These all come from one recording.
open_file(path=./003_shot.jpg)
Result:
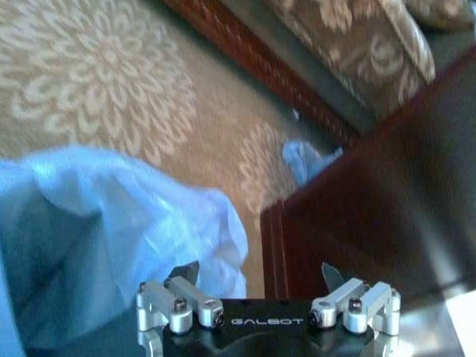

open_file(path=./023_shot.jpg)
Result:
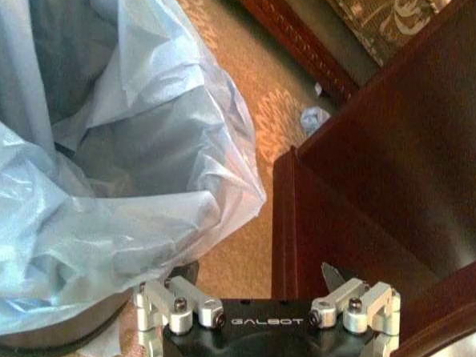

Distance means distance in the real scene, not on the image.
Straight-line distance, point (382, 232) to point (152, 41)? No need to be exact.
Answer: 33in.
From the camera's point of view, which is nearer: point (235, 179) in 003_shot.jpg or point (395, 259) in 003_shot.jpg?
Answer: Point (235, 179) in 003_shot.jpg.
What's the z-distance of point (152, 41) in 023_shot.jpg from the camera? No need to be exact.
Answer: 10in.
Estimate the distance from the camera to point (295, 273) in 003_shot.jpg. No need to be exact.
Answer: 25in.
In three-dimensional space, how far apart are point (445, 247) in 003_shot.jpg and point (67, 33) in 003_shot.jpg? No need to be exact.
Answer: 47in.
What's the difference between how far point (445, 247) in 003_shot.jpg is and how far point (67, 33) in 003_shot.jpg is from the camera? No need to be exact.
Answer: 12in.
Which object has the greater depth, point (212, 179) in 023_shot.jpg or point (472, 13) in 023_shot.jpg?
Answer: Point (472, 13) in 023_shot.jpg.
